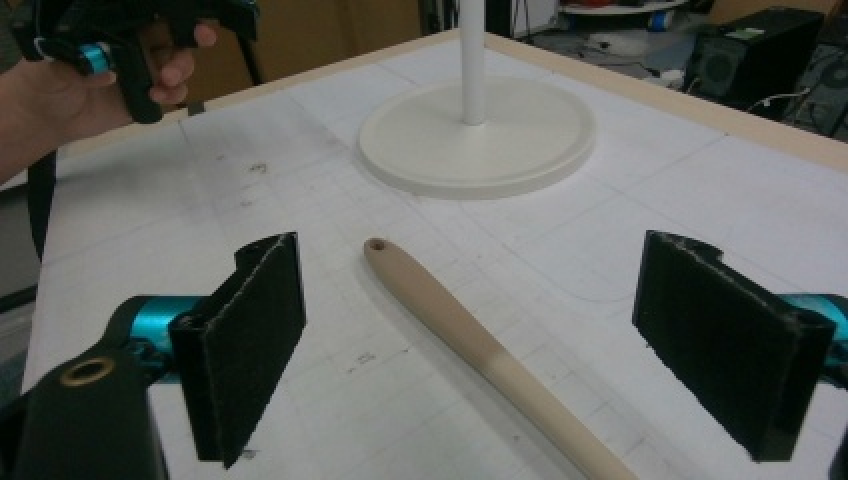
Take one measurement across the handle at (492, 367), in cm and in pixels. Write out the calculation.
Actual size ≈ 1.6 cm
Edges: (484, 377), (507, 352)
Size in the image = √((507 − 484)² + (377 − 352)²) = 34 px
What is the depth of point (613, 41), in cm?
235.4
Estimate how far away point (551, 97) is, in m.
0.410
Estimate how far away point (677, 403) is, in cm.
18.8
